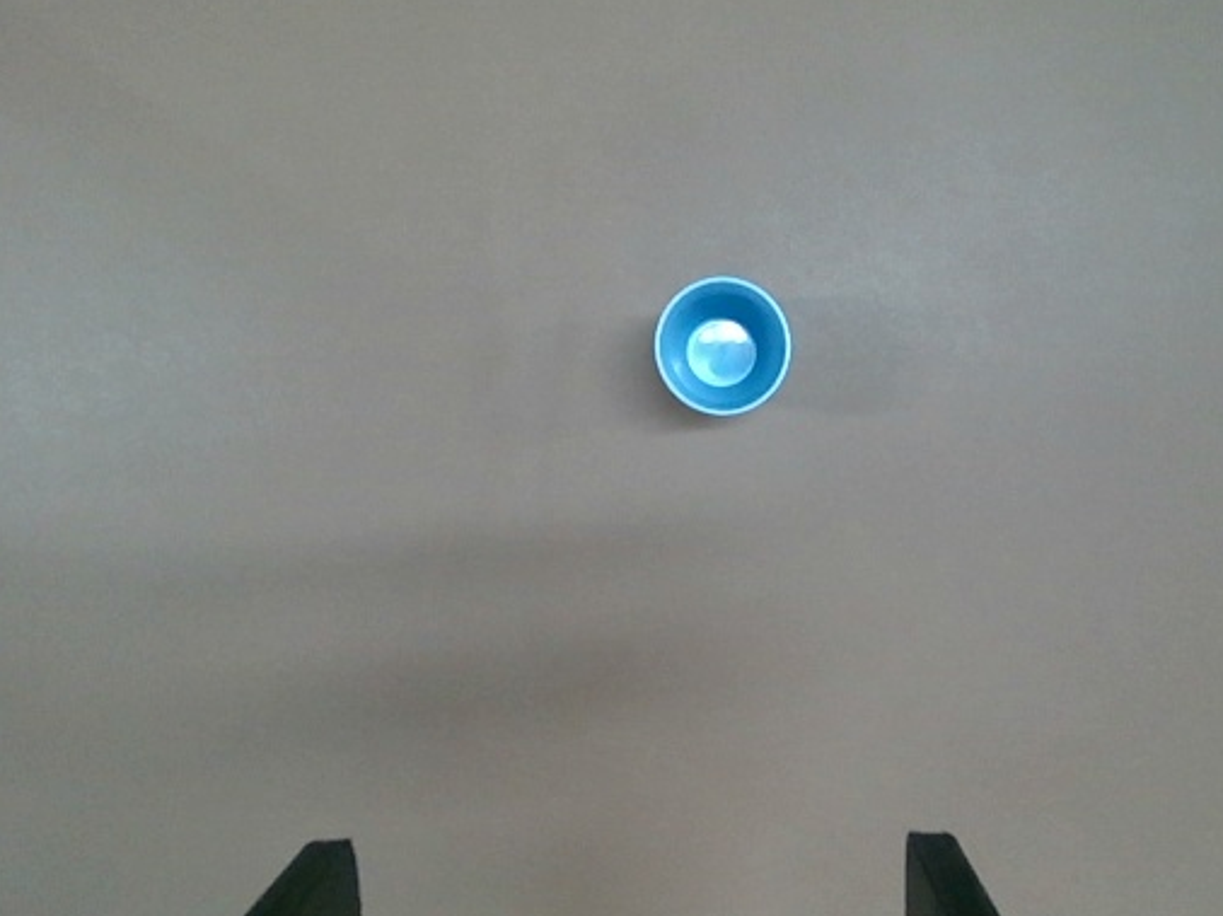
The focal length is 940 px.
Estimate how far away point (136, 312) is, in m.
0.653
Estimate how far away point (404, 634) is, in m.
0.680
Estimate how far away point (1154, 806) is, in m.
0.680
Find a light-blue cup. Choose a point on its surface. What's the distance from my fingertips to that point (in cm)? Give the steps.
Where the fingertips would meet: pixel (633, 851), depth ≈ 16.4 cm
Light-blue cup: pixel (723, 337), depth ≈ 61.0 cm
Ahead = object depth - fingertip depth = 61.0 - 16.4 = 44.6 cm
Right of the fingertips ≈ 3.0 cm
Down from the fingertips ≈ -17.3 cm
Distance = √(ahead² + right² + down²) = √(44.6² + 3.0² + (-17.3)²) = 47.9 cm
